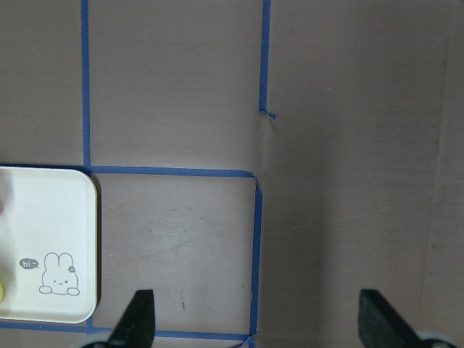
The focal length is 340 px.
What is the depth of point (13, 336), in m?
0.50
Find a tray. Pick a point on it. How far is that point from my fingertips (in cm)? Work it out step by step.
Where the fingertips would meet: pixel (259, 295), depth ≈ 16.0 cm
Tray: pixel (47, 204), depth ≈ 47.5 cm
Forward = object depth − fingertip depth = 47.5 − 16.0 = 31.5 cm
Right of the fingertips ≈ -27.6 cm
Down from the fingertips ≈ -1.6 cm
Total distance = √(forward² + right² + down²) = √(31.5² + (-27.6)² + (-1.6)²) = 41.9 cm
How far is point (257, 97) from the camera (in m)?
0.45
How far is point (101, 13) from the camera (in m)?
0.45
